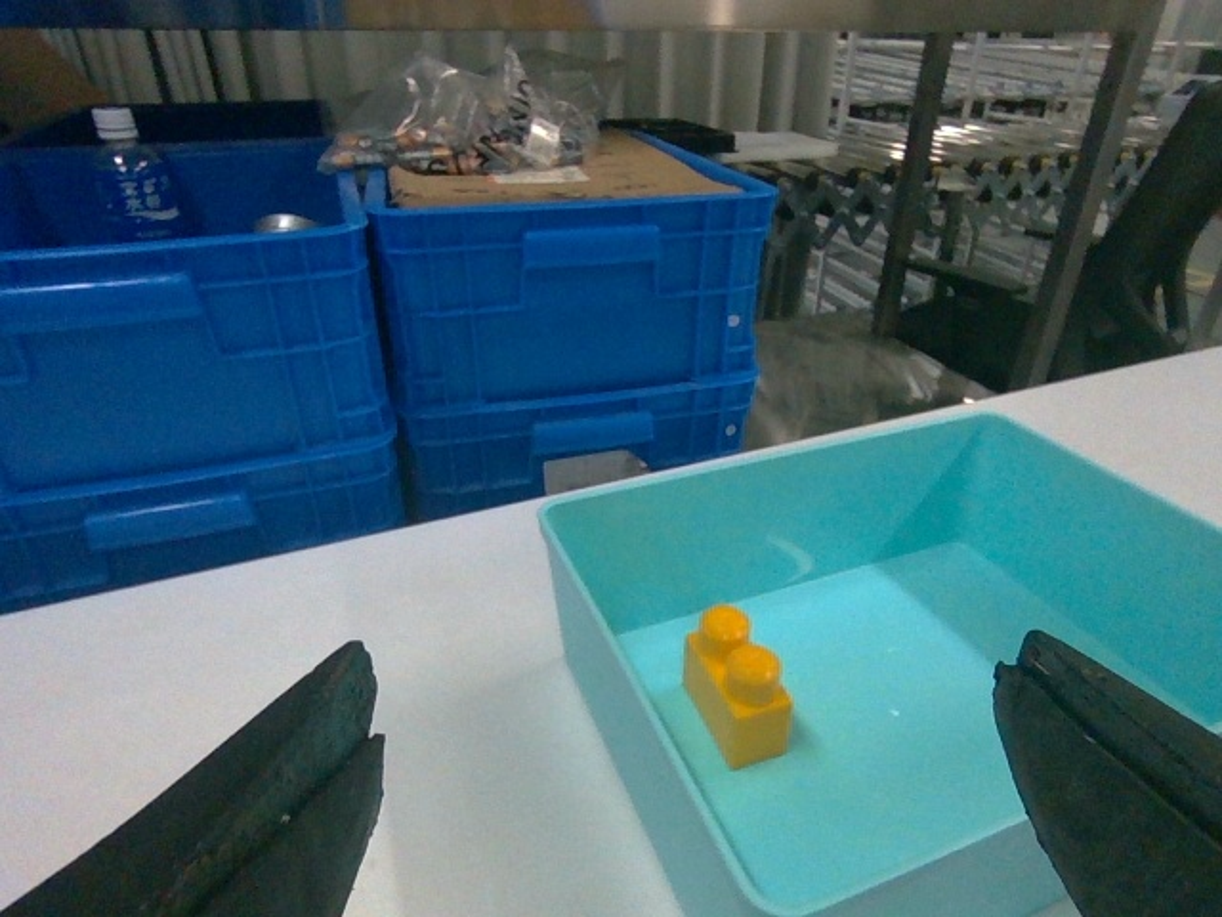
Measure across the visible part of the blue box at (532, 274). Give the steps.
True size: about 30.1 cm
Edge pixels: (382, 292), (760, 249)
Apparent size = sqrt((760 - 382)^2 + (292 - 249)^2) = 380 px
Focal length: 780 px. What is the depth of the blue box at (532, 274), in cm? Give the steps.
Depth = focal length * true size / apparent size = 780 * 30.1 / 380 = 61.8 cm
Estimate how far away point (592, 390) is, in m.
0.650
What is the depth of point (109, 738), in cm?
39.8
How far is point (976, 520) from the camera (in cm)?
52.1
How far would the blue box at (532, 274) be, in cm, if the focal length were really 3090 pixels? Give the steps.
Depth = focal length * true size / apparent size = 3090 * 30.1 / 380 = 244.8 cm
